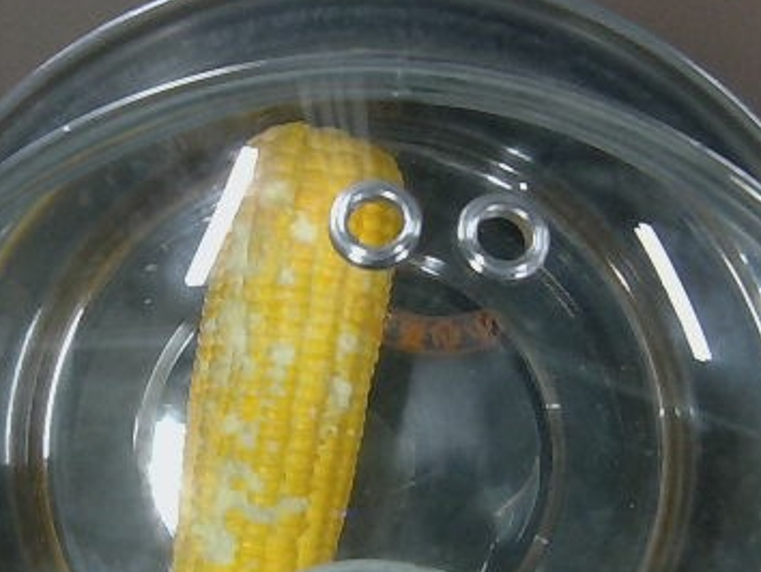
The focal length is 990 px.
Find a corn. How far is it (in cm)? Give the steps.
Pixel: (291, 321)
Opposite edges: (193, 381), (363, 415)
Span in pixels = √((363 - 193)² + (415 - 381)²) = 173 px
Actual span ≈ 4.5 cm
Distance from the camera = focal length × actual span / span in pixels = 990 × 4.5 / 173 = 25.8 cm
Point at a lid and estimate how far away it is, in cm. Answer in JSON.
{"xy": [635, 409], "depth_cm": 27.0}
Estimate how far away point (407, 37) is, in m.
0.22
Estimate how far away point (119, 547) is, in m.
0.27
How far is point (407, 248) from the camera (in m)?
0.25
